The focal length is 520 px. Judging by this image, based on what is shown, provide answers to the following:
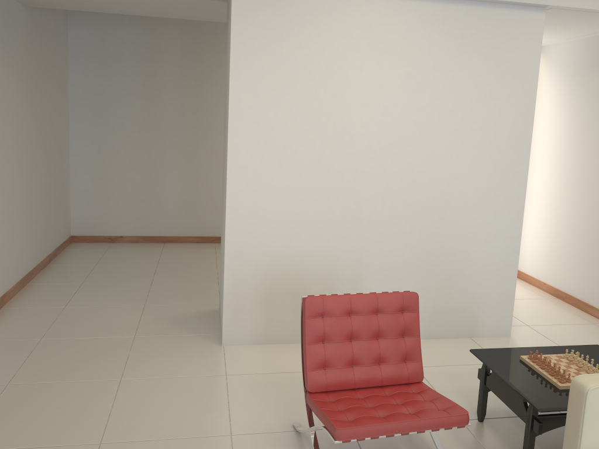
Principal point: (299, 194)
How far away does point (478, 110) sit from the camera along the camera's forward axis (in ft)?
13.7

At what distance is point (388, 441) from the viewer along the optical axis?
293 centimetres

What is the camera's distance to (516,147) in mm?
4269

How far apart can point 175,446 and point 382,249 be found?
214cm

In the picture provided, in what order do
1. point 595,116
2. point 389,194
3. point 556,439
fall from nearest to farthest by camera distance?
1. point 556,439
2. point 389,194
3. point 595,116

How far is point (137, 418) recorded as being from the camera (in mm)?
3036

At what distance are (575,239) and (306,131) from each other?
3322 mm

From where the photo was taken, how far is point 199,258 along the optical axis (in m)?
6.58

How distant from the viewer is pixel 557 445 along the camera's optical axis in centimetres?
297

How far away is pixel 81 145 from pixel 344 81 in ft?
14.5

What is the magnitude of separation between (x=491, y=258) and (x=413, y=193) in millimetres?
909

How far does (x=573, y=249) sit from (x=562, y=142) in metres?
1.17

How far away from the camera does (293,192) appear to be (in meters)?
3.99

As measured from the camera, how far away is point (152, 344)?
13.2 ft

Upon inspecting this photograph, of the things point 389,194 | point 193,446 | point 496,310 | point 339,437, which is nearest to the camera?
point 339,437

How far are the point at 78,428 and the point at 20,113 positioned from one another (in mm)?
3316

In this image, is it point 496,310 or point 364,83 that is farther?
point 496,310

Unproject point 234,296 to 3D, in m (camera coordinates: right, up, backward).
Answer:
(-0.51, -0.79, -4.02)

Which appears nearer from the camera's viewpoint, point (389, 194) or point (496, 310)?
point (389, 194)

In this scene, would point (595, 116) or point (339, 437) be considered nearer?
point (339, 437)

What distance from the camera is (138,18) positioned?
6.81 metres

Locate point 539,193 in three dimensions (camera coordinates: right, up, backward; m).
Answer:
(2.78, 0.01, -5.99)

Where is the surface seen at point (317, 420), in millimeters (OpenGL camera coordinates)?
(107, -1357, -3106)
